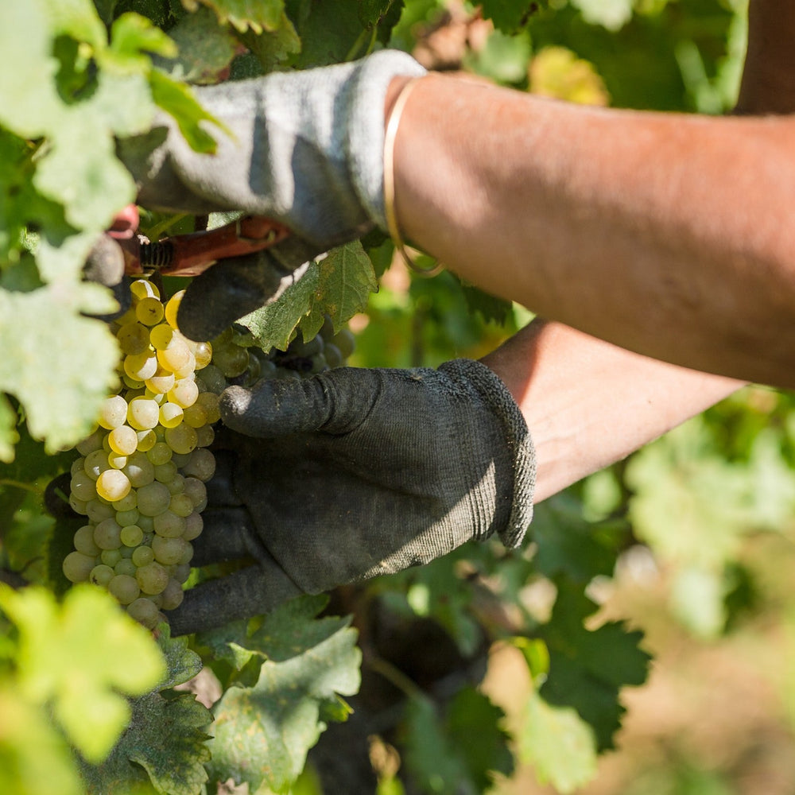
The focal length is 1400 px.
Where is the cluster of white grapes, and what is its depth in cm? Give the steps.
Position in the image: (165, 448)
Edges: (101, 584), (232, 327)
Span in pixels = sqrt((232 - 101)^2 + (584 - 327)^2) = 288 px
Actual span: about 13.1 cm
Depth = focal length * actual span / span in pixels = 1400 * 13.1 / 288 = 63.7 cm
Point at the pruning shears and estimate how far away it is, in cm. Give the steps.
Position in the image: (201, 247)
Edges: (125, 265), (288, 230)
Span in pixels = sqrt((288 - 125)^2 + (265 - 230)^2) = 167 px
Actual span: about 6.8 cm
Depth = focal length * actual span / span in pixels = 1400 * 6.8 / 167 = 57.0 cm
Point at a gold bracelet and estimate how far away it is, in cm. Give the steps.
Position in the image: (392, 182)
Edges: (400, 90), (411, 269)
Span in pixels = sqrt((411 - 400)^2 + (269 - 90)^2) = 179 px
Actual span: about 6.9 cm
Depth = focal length * actual span / span in pixels = 1400 * 6.9 / 179 = 54.0 cm
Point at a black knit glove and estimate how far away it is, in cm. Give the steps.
Position in the image: (357, 483)
Edges: (195, 544), (522, 420)
Span in pixels = sqrt((522 - 195)^2 + (544 - 420)^2) = 350 px
Actual span: about 17.6 cm
Depth = focal length * actual span / span in pixels = 1400 * 17.6 / 350 = 70.4 cm
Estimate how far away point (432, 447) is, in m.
0.702
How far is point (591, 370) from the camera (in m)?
0.799
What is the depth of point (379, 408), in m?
0.678
